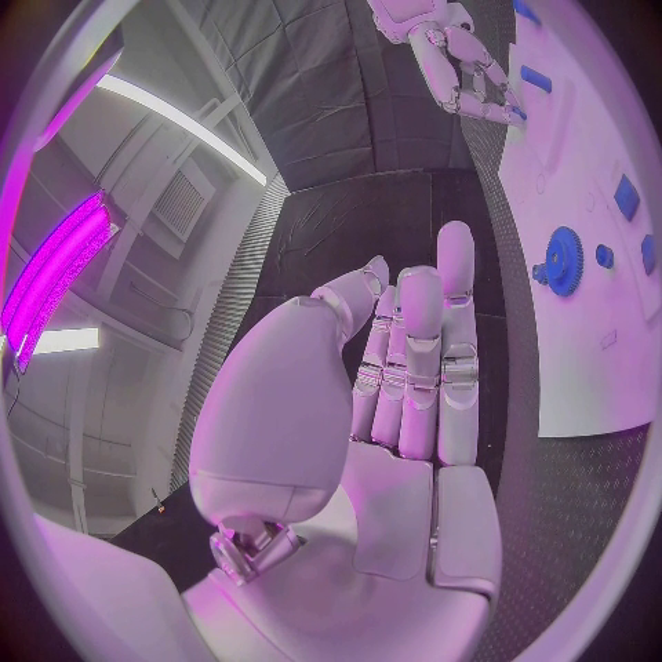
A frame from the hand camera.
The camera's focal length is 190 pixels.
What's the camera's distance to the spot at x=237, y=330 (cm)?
About 112.7 cm
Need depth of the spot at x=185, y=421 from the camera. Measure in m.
About 1.134 m
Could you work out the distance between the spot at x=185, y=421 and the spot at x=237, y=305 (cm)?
About 86.2 cm
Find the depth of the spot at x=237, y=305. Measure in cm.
About 122.3 cm
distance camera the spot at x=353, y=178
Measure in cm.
About 107.9 cm
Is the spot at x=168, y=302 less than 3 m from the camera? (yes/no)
Yes
